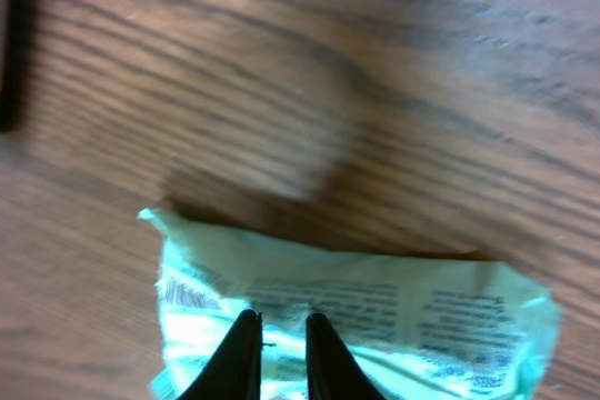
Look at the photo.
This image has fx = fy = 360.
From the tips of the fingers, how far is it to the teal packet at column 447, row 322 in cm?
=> It's 4.4 centimeters.
